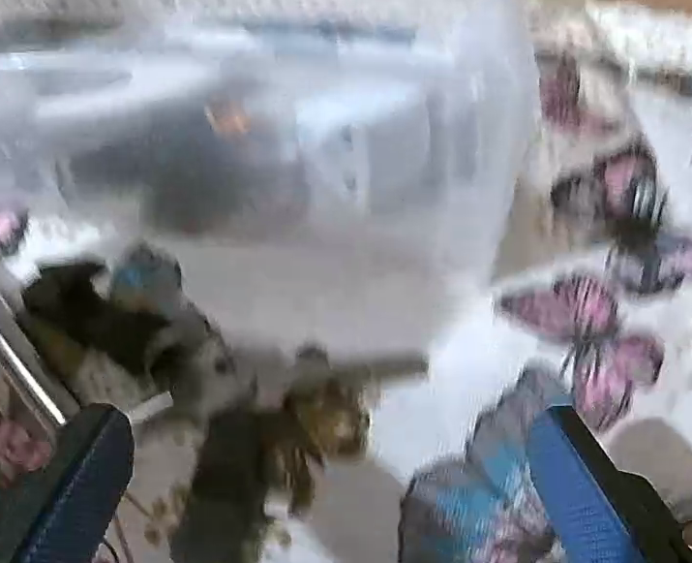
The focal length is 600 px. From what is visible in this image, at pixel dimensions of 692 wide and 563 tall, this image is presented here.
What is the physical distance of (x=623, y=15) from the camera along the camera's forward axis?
0.28m

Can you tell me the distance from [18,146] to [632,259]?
8.40 inches

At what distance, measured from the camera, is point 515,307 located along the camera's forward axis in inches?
7.08

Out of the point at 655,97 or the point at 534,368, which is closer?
the point at 534,368

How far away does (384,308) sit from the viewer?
0.18 meters

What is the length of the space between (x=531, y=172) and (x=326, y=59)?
115 millimetres

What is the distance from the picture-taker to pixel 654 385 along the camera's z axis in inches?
6.29

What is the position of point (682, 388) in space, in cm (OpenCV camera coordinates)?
(10.2, 3.3, 15.8)

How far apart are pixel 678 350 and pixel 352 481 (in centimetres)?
10.9

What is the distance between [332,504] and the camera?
0.466ft

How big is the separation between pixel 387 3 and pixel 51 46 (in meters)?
0.19

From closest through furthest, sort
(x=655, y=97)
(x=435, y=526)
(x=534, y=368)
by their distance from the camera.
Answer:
(x=435, y=526) < (x=534, y=368) < (x=655, y=97)

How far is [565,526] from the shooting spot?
3.68 inches

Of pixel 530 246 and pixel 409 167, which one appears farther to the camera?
pixel 530 246

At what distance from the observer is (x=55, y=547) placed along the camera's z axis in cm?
7.3

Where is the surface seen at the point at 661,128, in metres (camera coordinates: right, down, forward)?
(0.143, -0.068, 0.238)

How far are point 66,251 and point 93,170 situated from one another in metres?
0.03

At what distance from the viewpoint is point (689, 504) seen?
134 millimetres

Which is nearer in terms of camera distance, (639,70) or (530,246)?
(530,246)

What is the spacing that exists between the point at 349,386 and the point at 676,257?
0.413ft

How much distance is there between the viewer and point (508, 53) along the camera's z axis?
13.5 centimetres

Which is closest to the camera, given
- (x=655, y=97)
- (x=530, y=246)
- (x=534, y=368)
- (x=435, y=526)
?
(x=435, y=526)

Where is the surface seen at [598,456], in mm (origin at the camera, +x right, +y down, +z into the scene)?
(43, 30, 91)
